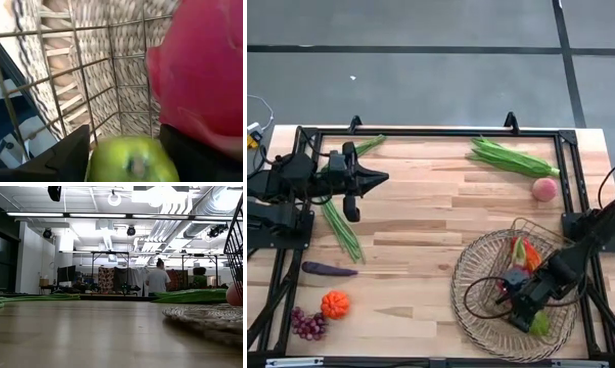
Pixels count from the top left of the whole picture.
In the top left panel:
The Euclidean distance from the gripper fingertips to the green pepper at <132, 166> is 3.7 centimetres.
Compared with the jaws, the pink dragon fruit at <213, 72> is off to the right.
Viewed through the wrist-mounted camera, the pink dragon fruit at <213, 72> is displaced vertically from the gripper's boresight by 4.3 centimetres up.
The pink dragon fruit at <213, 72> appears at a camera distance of 6.4 centimetres.
